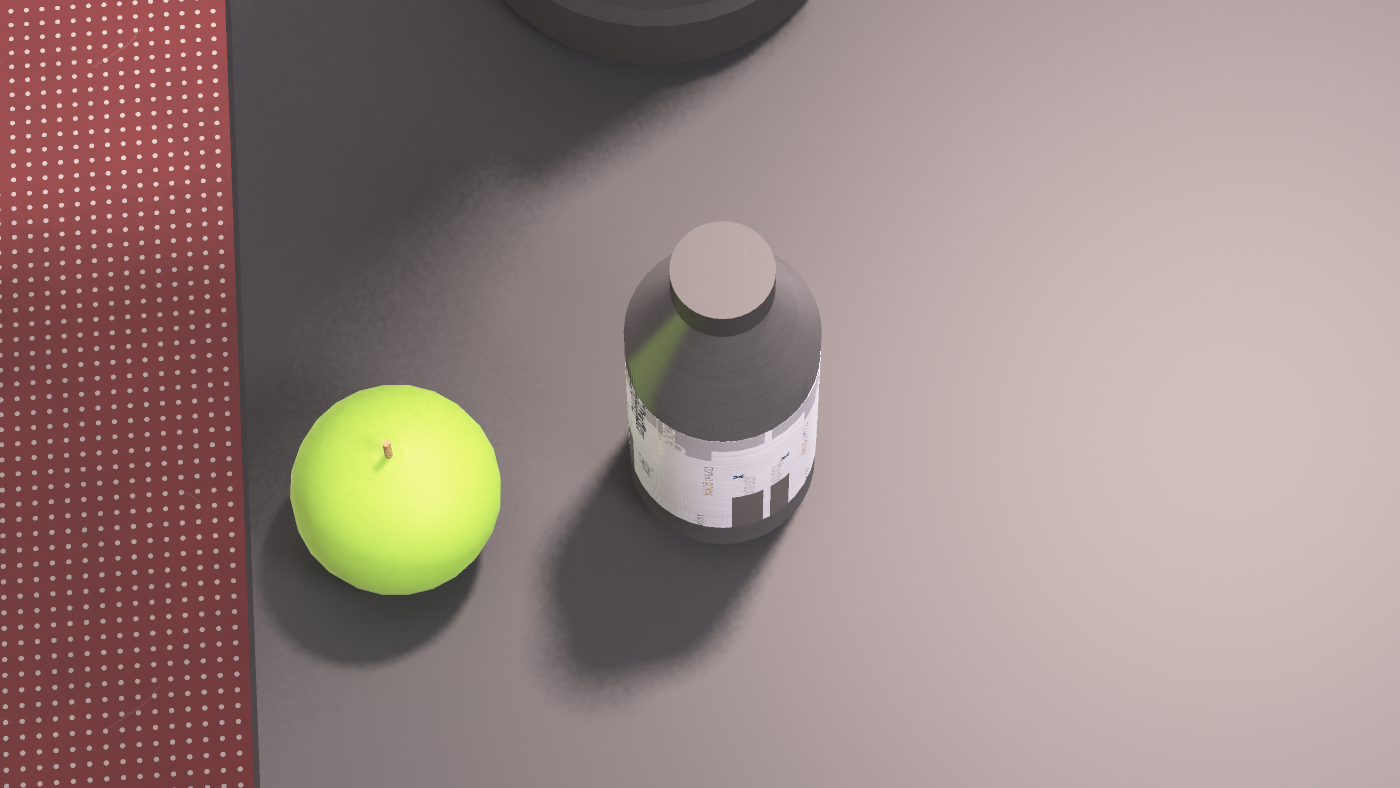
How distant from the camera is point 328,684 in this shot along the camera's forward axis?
1.301 metres

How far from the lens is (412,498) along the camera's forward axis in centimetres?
126.3

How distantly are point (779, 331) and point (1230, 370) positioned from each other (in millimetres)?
192

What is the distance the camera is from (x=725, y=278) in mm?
1191

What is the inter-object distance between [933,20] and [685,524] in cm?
19.7

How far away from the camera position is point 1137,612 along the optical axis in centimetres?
130.8

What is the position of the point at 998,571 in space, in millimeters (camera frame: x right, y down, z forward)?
(92, 55, 1313)

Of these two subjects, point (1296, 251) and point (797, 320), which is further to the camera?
point (1296, 251)

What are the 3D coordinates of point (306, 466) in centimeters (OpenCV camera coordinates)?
(-11.8, 2.2, 127.6)

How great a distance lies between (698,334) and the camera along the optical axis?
3.949 feet

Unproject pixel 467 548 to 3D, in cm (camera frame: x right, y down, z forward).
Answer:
(-7.0, 4.7, 127.9)

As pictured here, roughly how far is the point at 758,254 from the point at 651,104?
19.1 cm

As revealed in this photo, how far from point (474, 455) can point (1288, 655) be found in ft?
0.844

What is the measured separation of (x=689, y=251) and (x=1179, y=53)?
0.254m

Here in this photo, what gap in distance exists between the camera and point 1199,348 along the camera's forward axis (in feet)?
4.399

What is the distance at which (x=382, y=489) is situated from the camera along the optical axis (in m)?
1.263

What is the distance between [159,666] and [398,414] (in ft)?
2.941

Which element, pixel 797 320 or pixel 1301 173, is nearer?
pixel 797 320

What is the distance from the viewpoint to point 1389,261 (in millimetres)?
1352

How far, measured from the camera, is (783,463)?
1.270 meters

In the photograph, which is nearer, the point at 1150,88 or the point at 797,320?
the point at 797,320
